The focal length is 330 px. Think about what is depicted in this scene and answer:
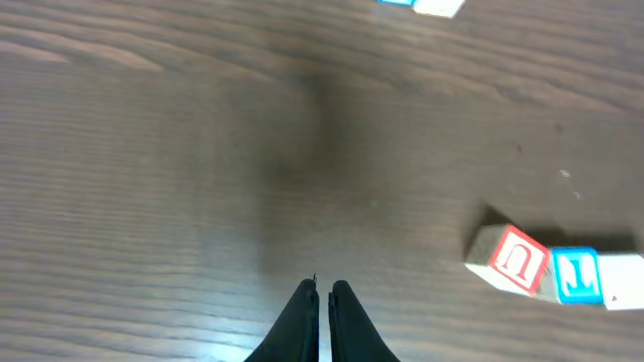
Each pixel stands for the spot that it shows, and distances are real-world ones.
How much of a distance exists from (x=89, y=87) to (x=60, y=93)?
17 millimetres

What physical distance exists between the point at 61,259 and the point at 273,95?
6.49 inches

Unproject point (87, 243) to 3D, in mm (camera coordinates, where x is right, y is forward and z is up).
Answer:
(-144, 196, -38)

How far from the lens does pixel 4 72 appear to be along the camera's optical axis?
0.687ft

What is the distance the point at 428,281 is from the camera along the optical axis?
21.2 centimetres

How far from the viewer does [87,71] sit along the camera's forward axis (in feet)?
0.705

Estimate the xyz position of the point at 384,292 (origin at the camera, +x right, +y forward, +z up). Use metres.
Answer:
(0.039, 0.208, -0.070)

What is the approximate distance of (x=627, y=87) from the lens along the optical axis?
0.255 metres

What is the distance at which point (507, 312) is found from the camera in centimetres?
21.3

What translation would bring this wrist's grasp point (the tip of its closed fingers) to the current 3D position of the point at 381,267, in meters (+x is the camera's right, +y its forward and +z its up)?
(0.038, 0.116, -0.022)

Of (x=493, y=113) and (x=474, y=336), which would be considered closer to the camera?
(x=474, y=336)

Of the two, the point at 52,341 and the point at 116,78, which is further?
the point at 116,78

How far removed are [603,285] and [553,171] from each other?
82 mm

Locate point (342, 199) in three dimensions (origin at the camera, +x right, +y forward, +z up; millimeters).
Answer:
(12, 216, -12)

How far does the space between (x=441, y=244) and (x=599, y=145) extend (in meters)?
0.149

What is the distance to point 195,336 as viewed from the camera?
0.193 m

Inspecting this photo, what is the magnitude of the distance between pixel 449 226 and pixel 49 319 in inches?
9.85

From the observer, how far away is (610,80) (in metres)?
0.255

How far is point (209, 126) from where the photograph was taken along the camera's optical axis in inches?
8.52

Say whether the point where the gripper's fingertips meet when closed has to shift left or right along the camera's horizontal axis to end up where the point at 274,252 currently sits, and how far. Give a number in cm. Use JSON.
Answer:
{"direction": "left", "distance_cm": 3.1}

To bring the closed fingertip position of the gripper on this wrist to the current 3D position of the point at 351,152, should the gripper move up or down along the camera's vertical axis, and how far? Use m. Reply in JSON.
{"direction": "up", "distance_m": 0.054}

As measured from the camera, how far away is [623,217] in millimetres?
234

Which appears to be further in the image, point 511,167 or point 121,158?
point 511,167

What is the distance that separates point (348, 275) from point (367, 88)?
0.129 m

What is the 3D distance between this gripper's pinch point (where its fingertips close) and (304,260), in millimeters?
114
